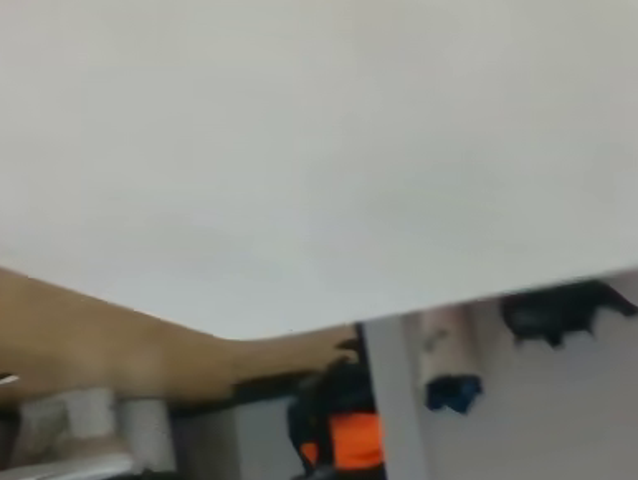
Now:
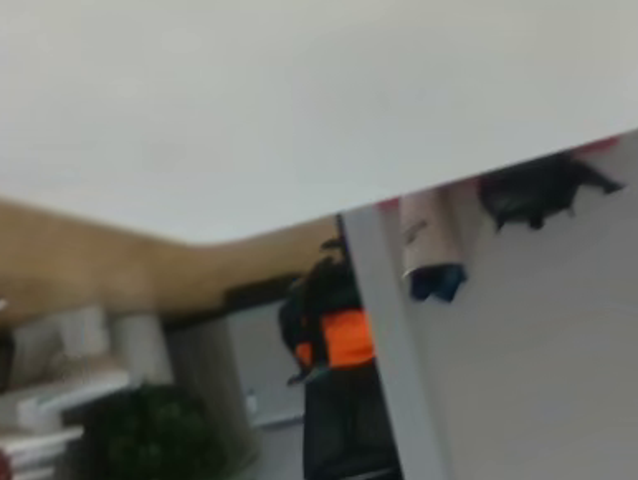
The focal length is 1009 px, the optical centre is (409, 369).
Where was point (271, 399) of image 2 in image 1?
out of view
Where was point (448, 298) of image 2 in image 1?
[462, 409]
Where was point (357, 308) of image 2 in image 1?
[370, 412]
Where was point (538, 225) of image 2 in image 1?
[557, 344]
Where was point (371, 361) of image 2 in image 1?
[378, 466]
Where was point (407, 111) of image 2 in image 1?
[456, 227]
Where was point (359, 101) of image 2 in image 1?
[411, 214]
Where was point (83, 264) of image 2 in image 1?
[98, 347]
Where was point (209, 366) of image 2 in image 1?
[211, 458]
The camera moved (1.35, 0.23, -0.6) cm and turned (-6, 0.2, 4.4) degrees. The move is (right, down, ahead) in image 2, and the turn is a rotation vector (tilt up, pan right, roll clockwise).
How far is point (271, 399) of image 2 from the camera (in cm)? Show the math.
Match in image 1: out of view, so can't triangulate
Estimated depth ≈ 467.0 cm
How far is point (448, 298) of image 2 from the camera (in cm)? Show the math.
Match in image 1: (462, 409)
Lens distortion: small
Without the rotation = (462, 409) rotated by (6, -0.2, -4.4) degrees = (457, 299)
Shift in x = 457 − 448 = 9 px, too small to triangulate
Estimated depth ≈ 143.6 cm
